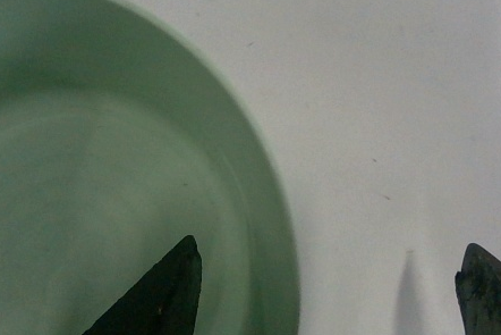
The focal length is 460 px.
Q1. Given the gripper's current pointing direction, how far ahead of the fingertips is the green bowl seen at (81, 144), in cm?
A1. ~3.0 centimetres

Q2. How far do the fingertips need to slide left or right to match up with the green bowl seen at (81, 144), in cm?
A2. 6.6 centimetres left

